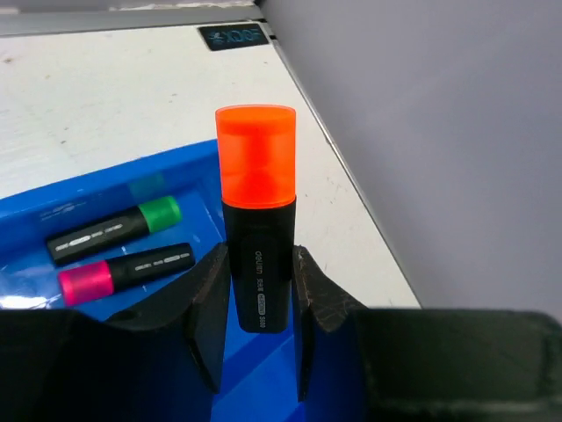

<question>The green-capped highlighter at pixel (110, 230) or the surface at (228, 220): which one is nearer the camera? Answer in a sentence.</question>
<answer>The surface at (228, 220) is nearer.</answer>
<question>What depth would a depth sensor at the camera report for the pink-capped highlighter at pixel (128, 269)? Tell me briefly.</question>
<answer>271 mm, roughly.</answer>
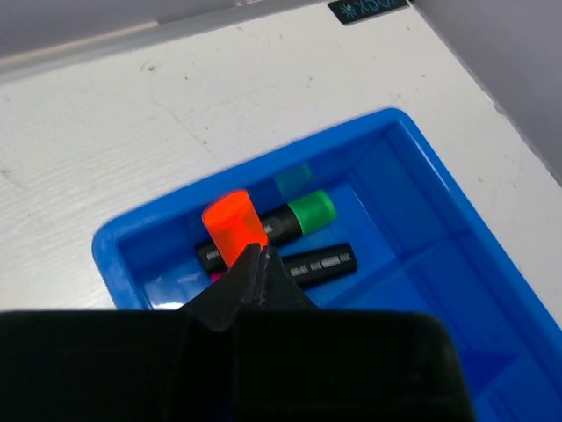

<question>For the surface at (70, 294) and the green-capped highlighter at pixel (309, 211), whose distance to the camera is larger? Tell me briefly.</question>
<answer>The green-capped highlighter at pixel (309, 211).</answer>
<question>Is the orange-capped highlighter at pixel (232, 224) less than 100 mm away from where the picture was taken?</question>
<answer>No.</answer>
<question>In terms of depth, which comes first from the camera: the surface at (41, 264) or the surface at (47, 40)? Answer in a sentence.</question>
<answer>It's the surface at (41, 264).</answer>
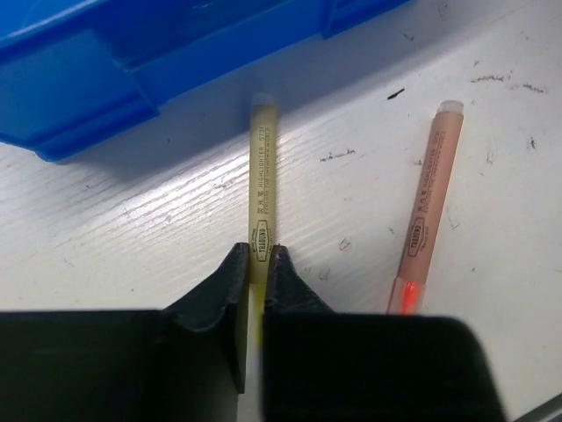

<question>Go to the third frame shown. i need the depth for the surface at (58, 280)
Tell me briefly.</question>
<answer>About 149 mm.</answer>
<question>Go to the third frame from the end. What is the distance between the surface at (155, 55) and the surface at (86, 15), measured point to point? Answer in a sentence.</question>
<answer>I'd say 75 mm.</answer>
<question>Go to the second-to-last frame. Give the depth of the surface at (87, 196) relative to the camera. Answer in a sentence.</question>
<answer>Its depth is about 235 mm.</answer>
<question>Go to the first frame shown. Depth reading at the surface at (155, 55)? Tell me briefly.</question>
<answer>Around 371 mm.</answer>
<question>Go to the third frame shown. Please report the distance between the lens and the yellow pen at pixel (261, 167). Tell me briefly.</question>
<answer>Around 150 mm.</answer>
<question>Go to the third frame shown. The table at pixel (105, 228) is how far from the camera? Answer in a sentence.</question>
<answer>It's about 151 mm away.</answer>
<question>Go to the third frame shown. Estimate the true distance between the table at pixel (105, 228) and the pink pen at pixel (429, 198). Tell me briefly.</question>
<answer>141 mm or so.</answer>
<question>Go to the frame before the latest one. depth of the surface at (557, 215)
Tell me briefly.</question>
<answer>Roughly 348 mm from the viewpoint.</answer>
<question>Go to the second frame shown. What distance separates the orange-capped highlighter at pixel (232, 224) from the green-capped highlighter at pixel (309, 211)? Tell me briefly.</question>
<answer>Roughly 102 mm.</answer>
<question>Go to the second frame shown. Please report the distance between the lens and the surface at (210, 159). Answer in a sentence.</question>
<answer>The surface at (210, 159) sits about 268 mm away.</answer>
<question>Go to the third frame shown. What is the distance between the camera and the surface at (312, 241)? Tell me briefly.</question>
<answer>154 mm from the camera.</answer>
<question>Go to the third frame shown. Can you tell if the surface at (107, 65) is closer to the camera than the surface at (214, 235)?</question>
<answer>Yes.</answer>
